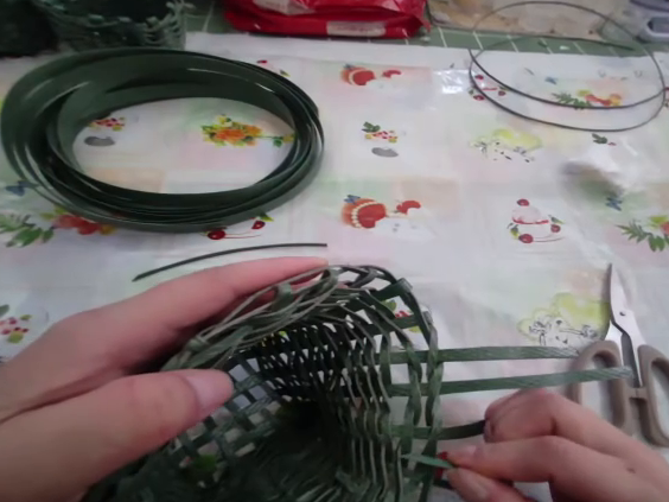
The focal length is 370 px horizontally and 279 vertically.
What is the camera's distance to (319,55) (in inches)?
18.34

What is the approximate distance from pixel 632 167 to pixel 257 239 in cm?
34.4

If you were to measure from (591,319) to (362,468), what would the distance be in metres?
0.22

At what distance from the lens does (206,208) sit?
1.022 ft

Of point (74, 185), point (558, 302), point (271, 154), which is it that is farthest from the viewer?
point (271, 154)

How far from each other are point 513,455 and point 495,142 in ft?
1.21

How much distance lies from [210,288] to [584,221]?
326mm

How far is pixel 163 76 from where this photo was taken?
369 mm

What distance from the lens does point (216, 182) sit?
0.34m

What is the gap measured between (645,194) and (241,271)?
15.69 inches

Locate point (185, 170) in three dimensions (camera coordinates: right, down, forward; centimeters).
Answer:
(-12.2, -8.8, 35.0)

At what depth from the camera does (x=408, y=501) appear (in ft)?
0.45

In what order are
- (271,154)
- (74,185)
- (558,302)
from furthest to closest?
(271,154) → (74,185) → (558,302)

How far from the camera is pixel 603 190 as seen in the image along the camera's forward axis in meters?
0.33

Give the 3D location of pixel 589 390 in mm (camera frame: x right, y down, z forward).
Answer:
(175, 127, 221)

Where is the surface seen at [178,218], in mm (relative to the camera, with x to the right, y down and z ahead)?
(-116, -30, 310)

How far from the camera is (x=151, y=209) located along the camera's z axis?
31.3cm

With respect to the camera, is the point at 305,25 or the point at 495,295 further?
the point at 305,25

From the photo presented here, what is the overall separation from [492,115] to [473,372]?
35.9 centimetres

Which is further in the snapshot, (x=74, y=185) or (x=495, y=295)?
(x=74, y=185)

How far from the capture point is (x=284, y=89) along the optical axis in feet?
1.16

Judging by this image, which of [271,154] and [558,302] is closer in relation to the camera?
[558,302]

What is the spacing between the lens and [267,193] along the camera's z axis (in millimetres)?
316
